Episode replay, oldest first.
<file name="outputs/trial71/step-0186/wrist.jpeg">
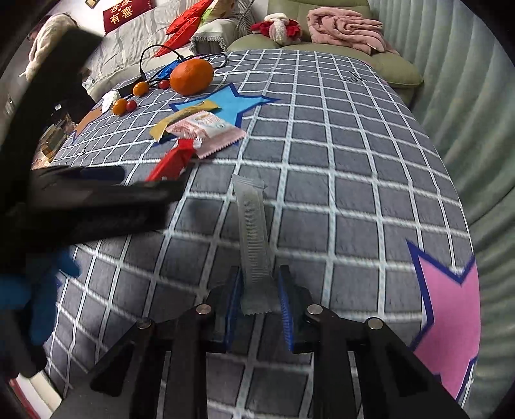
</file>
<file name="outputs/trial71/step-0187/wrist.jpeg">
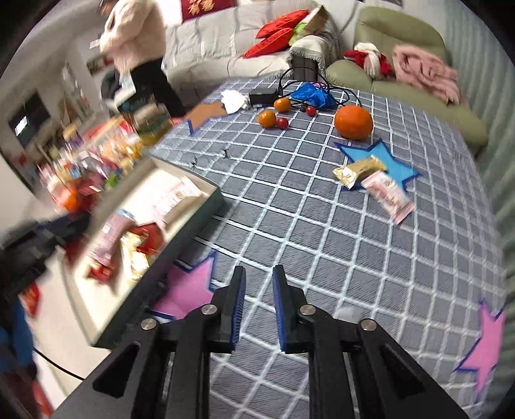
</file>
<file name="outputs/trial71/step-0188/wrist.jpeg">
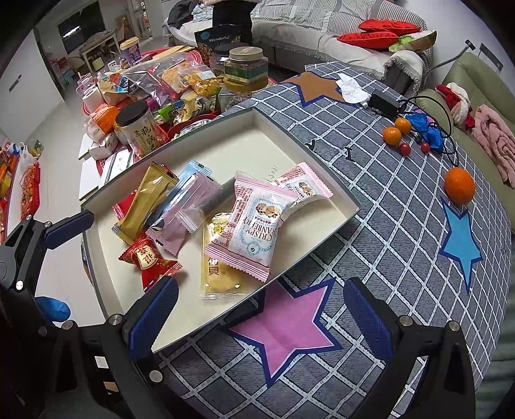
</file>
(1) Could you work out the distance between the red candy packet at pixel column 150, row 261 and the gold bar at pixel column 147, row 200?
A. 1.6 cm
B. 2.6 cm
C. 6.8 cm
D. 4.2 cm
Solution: C. 6.8 cm
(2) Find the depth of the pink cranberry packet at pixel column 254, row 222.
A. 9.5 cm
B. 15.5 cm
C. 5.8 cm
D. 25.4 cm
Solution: B. 15.5 cm
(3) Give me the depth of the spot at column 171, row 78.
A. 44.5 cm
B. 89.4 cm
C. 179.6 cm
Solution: A. 44.5 cm
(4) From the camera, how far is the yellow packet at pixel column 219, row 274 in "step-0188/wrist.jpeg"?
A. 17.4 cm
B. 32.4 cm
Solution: A. 17.4 cm
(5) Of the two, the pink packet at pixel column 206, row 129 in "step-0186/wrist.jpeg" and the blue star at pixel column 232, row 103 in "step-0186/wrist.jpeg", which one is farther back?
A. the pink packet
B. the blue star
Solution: B. the blue star
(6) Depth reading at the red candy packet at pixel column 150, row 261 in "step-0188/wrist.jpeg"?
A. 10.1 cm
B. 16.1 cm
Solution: B. 16.1 cm
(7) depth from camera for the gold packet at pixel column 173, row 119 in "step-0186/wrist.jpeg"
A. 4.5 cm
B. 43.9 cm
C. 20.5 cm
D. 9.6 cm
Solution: C. 20.5 cm
